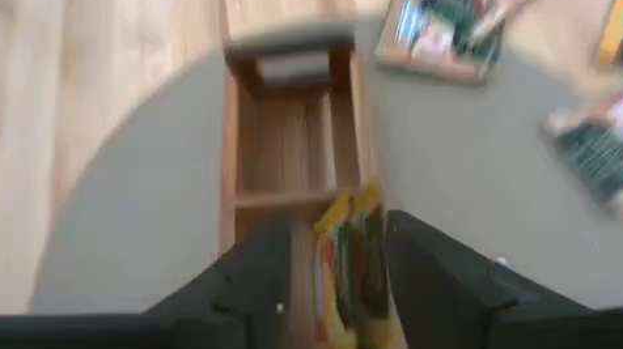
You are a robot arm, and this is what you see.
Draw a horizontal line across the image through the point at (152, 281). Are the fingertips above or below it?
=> above
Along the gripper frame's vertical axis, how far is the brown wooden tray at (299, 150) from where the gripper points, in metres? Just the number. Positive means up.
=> -0.033
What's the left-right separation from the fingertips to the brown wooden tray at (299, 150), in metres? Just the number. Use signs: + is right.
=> -0.013
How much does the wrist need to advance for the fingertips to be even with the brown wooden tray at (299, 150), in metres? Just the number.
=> 0.148
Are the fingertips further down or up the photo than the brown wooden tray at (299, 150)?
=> down
